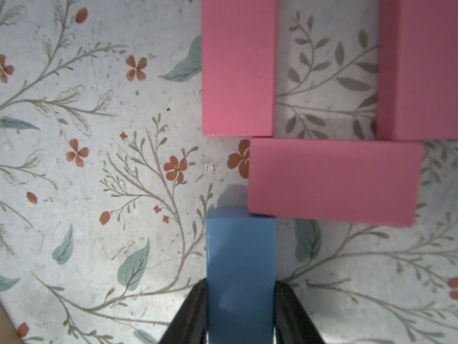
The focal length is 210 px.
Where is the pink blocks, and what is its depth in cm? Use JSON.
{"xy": [334, 181], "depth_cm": 7.8}
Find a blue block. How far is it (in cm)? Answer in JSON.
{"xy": [241, 244], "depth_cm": 8.7}
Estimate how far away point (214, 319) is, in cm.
9.0
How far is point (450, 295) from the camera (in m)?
0.089
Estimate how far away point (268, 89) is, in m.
0.080
